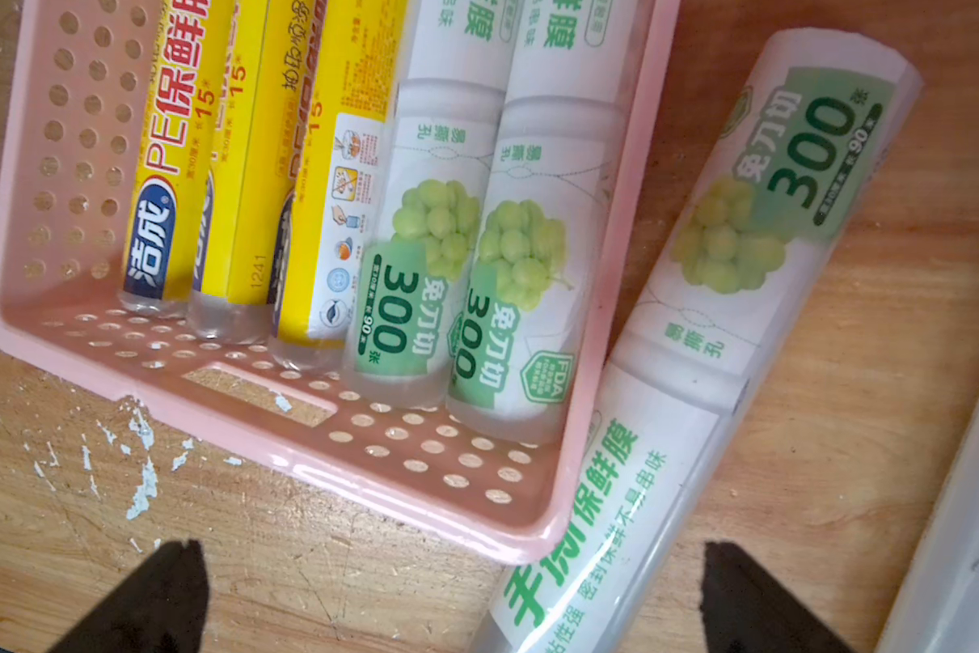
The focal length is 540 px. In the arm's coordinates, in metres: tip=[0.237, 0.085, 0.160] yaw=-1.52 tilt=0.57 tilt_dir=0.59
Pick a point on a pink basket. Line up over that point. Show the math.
Pink basket: pixel (485, 492)
Going straight down, the gripper lands at: (557, 423)
Gap right in the picture ~ -0.020 m
Gap up in the picture ~ -0.017 m
Picture right, in the arm's axes = (cos(yaw), sin(yaw)) = (cos(-1.52), sin(-1.52)) = (0.051, -0.999)
Picture up, in the arm's axes = (-sin(yaw), cos(yaw)) = (0.999, 0.051)
Move = gap right * picture right + gap up * picture up = -0.020 * (0.051, -0.999) + (-0.017) * (0.999, 0.051) = (-0.018, 0.019) m
Target = tip + move = (0.237, 0.085) + (-0.018, 0.019) = (0.219, 0.104) m
Distance to move = sqrt((-0.018)**2 + 0.019**2) = 0.026 m
Lined up to begin with (within 0.02 m)? 0.026 >= 0.02, so no
